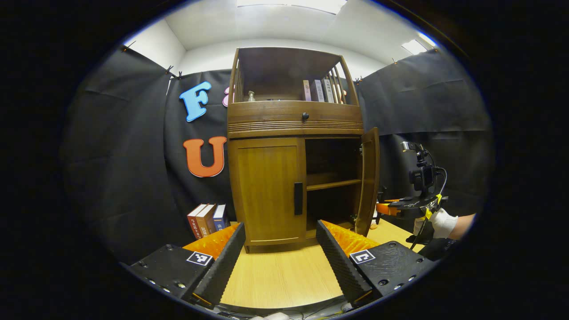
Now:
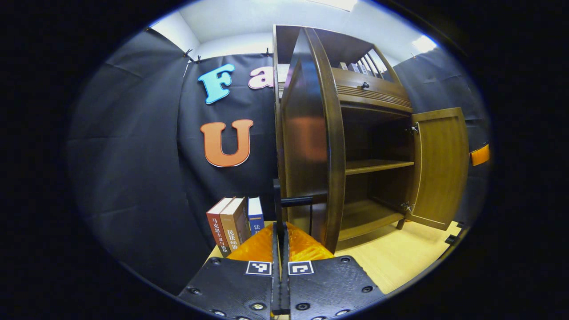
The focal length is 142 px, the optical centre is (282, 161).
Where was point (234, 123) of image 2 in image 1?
[210, 140]
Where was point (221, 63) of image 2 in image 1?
[199, 80]
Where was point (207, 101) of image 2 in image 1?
[187, 119]
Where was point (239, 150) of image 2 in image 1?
[215, 163]
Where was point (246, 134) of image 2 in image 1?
[220, 150]
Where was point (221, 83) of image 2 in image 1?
[199, 102]
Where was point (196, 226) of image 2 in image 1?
[183, 224]
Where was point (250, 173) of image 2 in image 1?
[224, 181]
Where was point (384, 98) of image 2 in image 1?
[328, 124]
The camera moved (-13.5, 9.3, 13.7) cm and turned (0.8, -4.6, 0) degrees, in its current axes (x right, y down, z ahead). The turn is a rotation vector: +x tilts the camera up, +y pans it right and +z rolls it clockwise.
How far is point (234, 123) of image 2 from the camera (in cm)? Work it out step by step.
In image 1: (210, 140)
Lens distortion: too large to triangulate
Depth: about 74.1 cm
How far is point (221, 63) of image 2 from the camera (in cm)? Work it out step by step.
In image 1: (199, 80)
Lens distortion: too large to triangulate
Depth: about 70.2 cm
